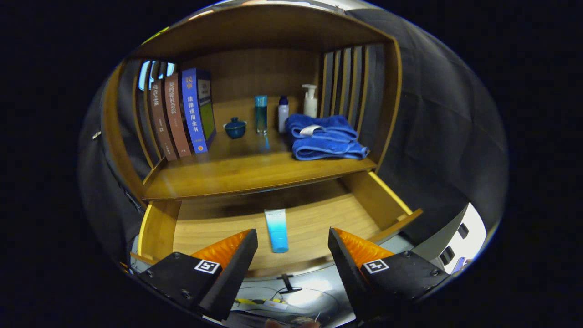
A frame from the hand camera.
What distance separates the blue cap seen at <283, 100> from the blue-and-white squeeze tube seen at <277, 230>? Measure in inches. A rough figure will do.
~15 inches
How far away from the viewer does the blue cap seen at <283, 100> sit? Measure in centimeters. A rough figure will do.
I'd estimate 39 centimeters.
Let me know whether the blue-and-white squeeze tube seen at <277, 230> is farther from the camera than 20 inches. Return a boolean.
false
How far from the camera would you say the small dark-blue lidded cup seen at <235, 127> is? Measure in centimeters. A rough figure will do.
Roughly 38 centimeters.
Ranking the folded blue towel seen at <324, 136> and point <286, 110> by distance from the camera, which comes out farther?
Point <286, 110> is the farther one.
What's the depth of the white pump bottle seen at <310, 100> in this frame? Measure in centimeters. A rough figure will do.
Estimated at 42 centimeters.
